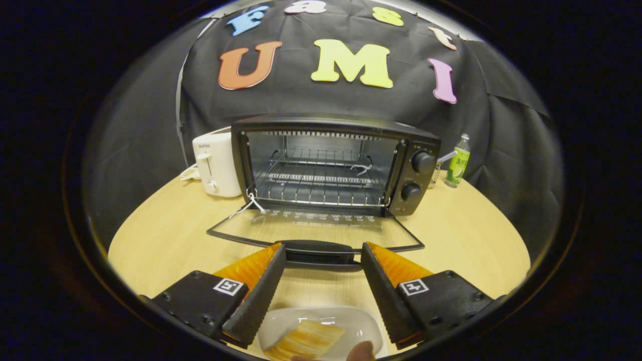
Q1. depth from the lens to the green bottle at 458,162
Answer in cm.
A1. Looks like 39.5 centimetres.

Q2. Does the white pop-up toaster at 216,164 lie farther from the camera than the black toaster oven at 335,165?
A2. No

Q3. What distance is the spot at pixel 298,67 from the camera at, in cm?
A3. Its depth is about 49.2 centimetres.

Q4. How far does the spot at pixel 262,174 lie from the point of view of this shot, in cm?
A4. The depth is 30.9 centimetres.

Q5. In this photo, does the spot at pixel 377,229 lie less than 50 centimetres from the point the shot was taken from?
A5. Yes

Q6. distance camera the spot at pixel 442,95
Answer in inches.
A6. About 19.5 inches from the camera.

